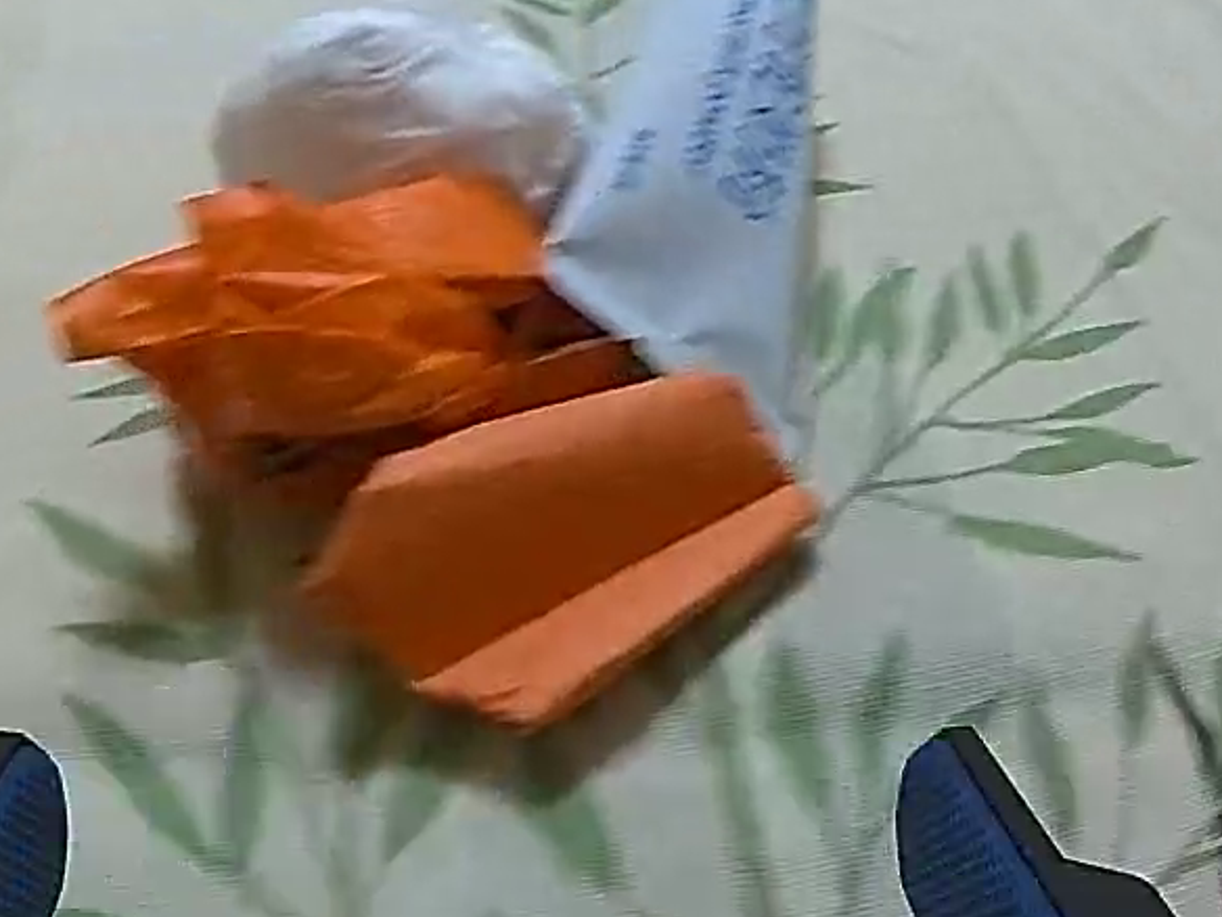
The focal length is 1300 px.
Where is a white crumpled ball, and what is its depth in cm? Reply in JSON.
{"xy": [390, 105], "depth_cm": 17.6}
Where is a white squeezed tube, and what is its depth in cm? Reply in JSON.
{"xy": [714, 158], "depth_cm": 18.2}
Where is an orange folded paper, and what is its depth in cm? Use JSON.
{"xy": [557, 545], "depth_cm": 14.8}
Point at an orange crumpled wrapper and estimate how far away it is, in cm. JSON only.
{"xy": [337, 315], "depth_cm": 14.4}
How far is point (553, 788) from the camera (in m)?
0.143
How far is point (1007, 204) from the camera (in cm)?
20.9
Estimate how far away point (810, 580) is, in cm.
15.9
